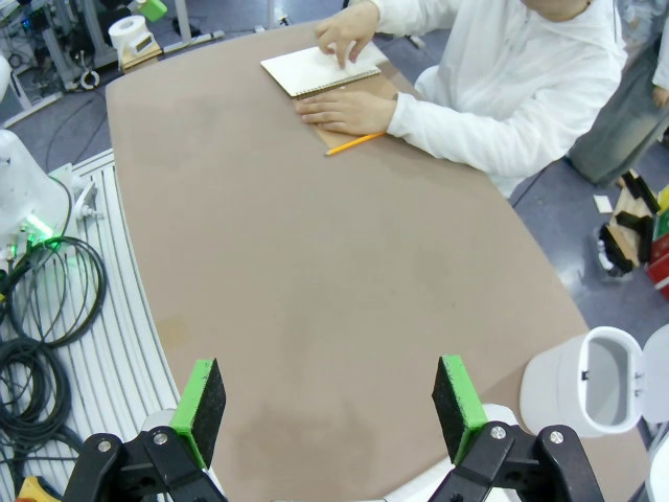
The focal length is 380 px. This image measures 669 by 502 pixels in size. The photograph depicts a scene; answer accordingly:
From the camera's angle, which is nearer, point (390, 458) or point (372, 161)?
point (390, 458)

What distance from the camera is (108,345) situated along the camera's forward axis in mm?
581

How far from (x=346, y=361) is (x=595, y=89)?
0.58m

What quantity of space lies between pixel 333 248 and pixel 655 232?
2.31 metres

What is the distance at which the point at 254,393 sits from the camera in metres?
0.45

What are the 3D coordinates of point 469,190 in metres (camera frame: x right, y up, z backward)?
(0.233, 0.119, -0.616)

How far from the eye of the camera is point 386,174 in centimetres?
61.1

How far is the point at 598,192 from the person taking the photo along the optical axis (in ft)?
6.33

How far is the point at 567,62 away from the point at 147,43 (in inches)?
73.76

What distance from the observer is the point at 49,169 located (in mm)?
1563

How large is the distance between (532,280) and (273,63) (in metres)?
0.65

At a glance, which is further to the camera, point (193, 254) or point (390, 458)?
point (193, 254)

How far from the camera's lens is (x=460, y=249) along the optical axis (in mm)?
564

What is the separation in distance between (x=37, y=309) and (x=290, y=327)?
537mm

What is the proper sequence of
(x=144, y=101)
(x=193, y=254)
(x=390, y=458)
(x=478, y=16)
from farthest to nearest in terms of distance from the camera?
(x=144, y=101) → (x=478, y=16) → (x=193, y=254) → (x=390, y=458)

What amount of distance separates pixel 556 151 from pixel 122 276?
2.637 feet

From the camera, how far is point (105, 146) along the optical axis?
1653mm

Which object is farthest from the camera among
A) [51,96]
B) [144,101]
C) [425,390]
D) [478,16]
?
[51,96]

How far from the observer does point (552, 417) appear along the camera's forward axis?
1.293 feet

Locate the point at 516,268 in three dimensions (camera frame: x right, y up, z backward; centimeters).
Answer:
(29.3, -1.3, -56.1)

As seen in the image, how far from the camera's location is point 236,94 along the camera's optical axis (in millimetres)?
664

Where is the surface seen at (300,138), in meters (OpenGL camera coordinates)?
(-0.057, 0.208, -0.627)

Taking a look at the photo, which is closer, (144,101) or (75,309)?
(75,309)
